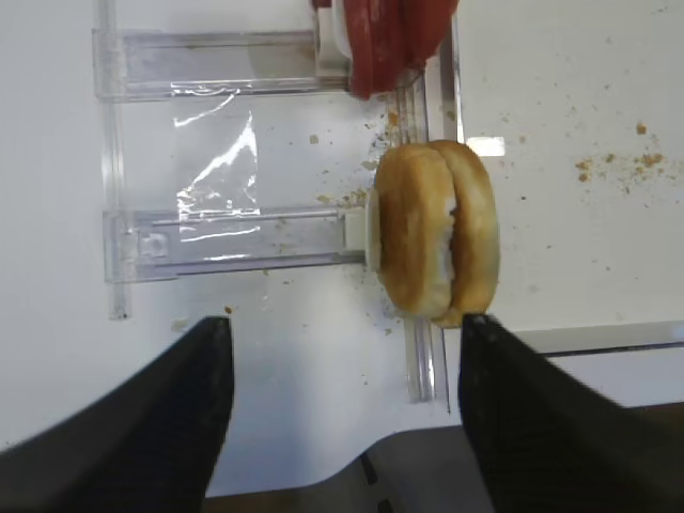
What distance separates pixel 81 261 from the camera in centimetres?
29.3

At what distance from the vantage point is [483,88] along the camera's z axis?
0.318 metres

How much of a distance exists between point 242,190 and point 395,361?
5.31 inches

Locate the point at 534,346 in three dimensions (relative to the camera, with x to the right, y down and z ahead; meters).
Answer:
(0.111, 0.067, 0.306)

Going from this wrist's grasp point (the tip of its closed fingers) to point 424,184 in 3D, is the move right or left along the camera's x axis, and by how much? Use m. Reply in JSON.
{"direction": "right", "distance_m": 0.034}

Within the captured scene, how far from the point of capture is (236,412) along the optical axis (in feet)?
0.982

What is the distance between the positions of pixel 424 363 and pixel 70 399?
7.87 inches

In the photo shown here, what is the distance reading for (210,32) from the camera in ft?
1.001

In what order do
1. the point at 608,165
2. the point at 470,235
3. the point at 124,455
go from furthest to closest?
the point at 608,165, the point at 470,235, the point at 124,455

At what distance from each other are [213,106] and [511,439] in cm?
26.1

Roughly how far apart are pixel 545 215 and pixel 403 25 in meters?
0.142

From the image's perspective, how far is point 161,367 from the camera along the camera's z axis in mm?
92

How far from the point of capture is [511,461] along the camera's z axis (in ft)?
0.298

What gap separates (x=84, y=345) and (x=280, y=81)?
0.185 metres

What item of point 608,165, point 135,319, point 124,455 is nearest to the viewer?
point 124,455

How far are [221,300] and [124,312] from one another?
5.3 cm

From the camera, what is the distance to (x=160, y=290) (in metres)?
0.297

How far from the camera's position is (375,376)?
308 millimetres

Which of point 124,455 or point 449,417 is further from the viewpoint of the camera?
point 449,417

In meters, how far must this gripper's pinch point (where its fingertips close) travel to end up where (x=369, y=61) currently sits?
0.182

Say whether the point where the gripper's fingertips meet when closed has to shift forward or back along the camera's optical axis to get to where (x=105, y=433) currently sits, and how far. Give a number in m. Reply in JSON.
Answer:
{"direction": "back", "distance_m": 0.050}

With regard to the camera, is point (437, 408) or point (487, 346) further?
point (437, 408)

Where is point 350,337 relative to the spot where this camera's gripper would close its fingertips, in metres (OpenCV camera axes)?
(0.003, 0.034, 0.186)

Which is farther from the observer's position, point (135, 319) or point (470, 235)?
point (135, 319)

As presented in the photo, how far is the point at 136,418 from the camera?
7.5 centimetres

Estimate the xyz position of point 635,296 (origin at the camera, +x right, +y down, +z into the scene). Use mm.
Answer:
(178, 39, 322)

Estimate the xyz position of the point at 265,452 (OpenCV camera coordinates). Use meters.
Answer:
(-0.044, 0.126, 0.300)
